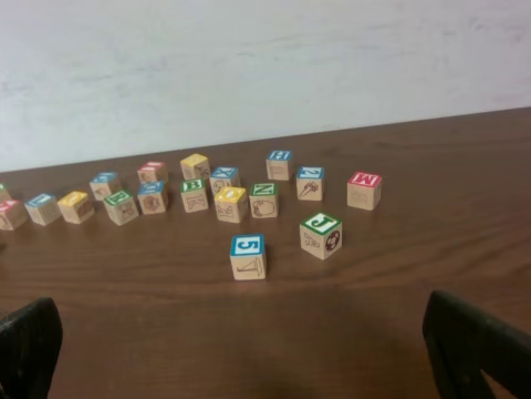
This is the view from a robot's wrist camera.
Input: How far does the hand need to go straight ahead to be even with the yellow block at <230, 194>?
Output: approximately 0.306 meters
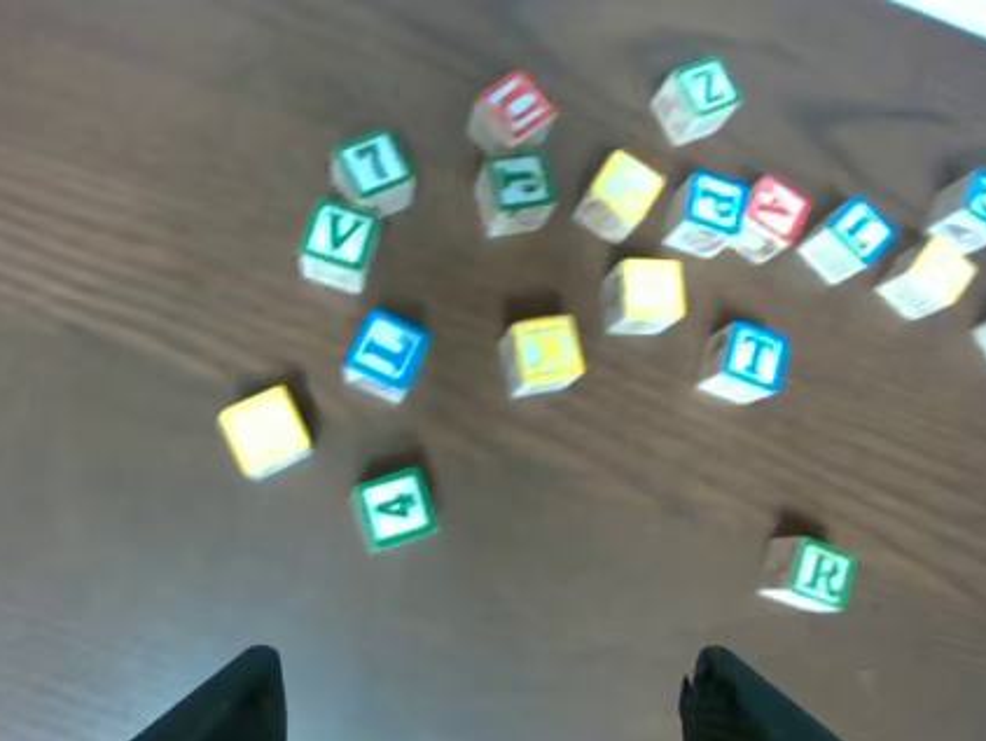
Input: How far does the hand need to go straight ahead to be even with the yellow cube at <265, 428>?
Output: approximately 0.223 meters
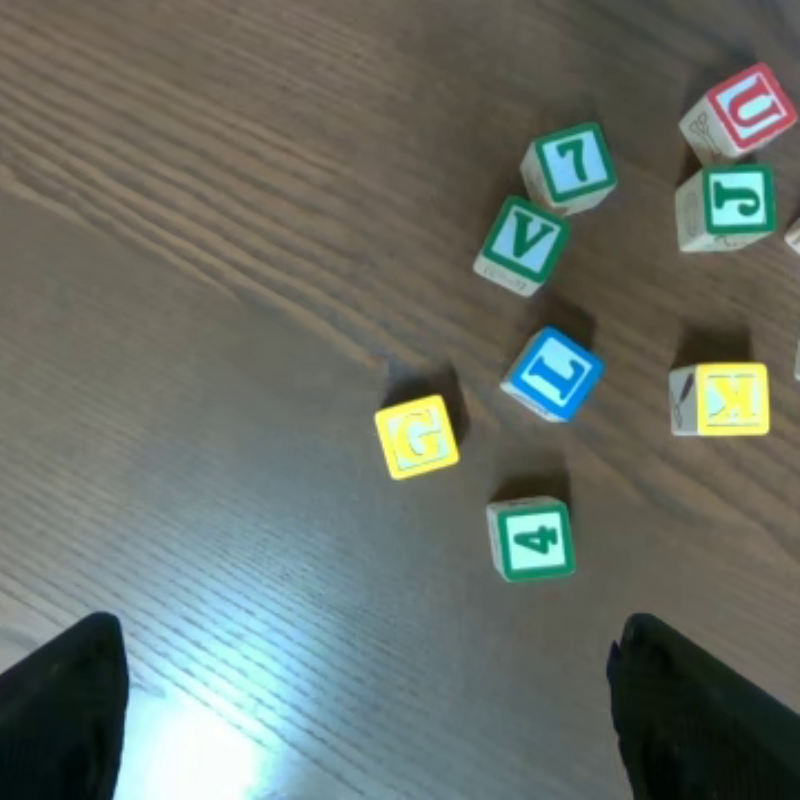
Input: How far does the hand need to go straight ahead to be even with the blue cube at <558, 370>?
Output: approximately 0.211 meters
